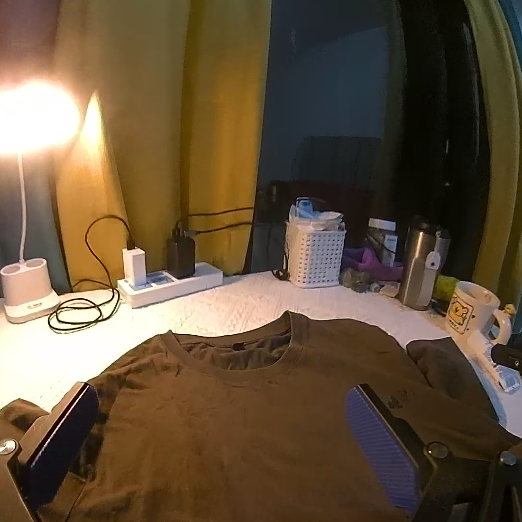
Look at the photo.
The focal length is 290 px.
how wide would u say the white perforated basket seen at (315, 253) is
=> 10.9 centimeters
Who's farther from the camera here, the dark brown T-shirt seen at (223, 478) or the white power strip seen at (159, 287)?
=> the white power strip
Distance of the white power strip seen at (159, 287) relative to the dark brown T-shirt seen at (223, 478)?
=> 33.7 centimeters
